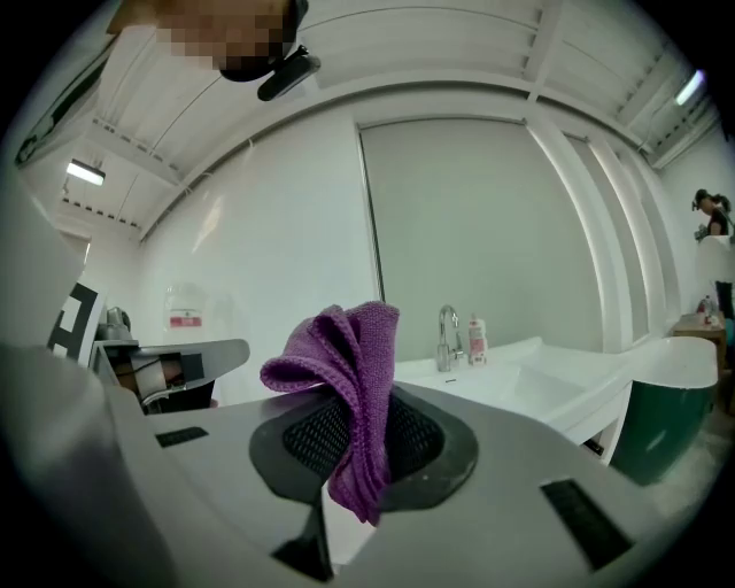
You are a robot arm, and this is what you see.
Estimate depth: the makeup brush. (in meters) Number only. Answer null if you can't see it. null
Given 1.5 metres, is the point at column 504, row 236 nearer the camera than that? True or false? true
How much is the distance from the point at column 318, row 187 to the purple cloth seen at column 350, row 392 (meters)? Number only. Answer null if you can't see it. 1.13
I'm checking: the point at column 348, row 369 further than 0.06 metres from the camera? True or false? true
